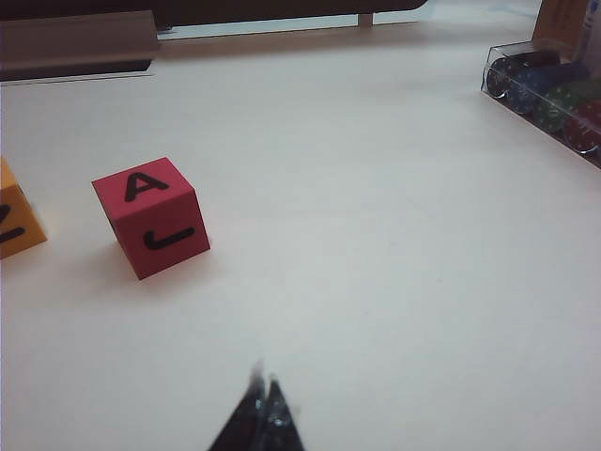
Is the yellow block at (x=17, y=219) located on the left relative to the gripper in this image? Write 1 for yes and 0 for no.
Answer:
1
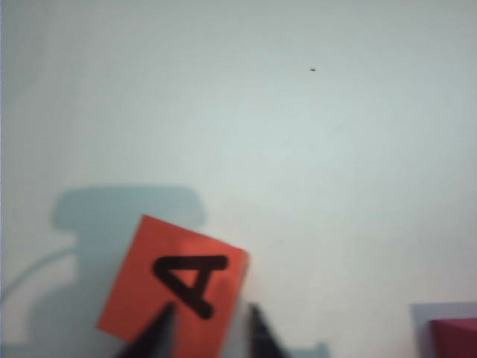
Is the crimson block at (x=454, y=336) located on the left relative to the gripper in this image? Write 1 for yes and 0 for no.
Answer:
0
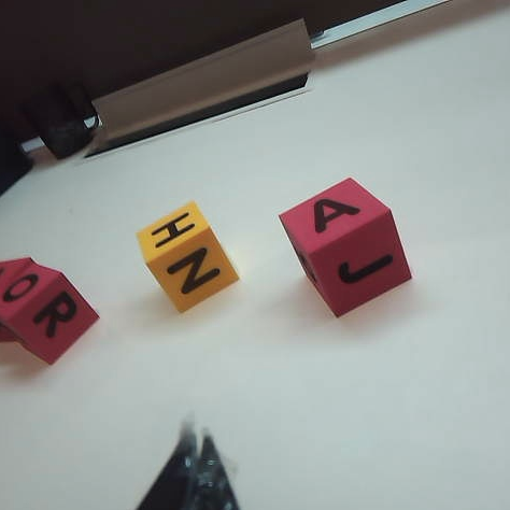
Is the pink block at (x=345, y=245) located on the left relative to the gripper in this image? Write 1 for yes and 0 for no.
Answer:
0
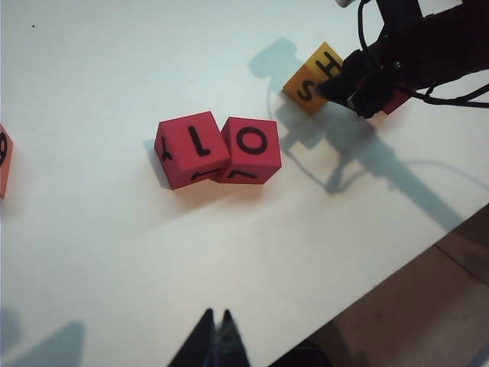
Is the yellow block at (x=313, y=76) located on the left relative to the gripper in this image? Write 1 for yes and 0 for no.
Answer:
0
